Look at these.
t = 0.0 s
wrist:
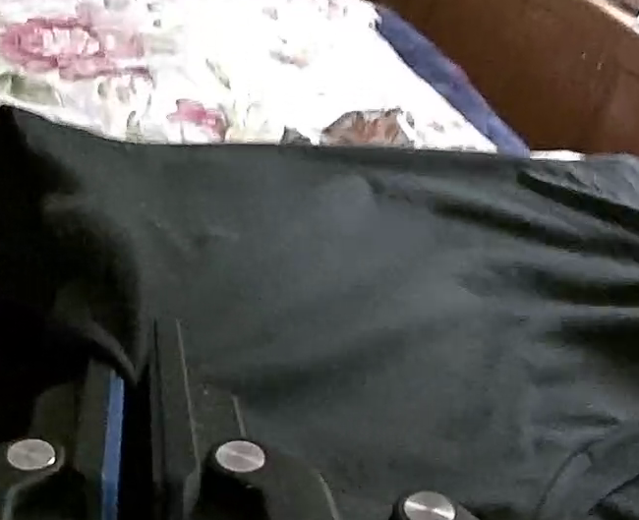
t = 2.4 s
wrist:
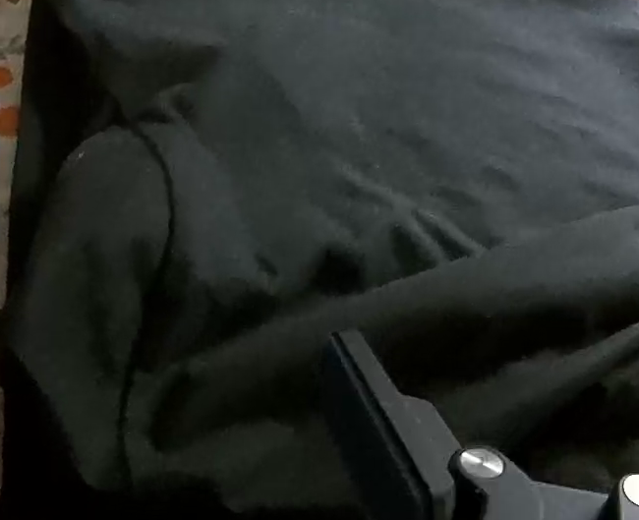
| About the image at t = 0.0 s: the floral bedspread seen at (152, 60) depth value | 37 inches. |
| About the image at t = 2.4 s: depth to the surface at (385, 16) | 12 inches. |
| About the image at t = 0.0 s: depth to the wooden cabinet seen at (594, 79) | 57 inches. |
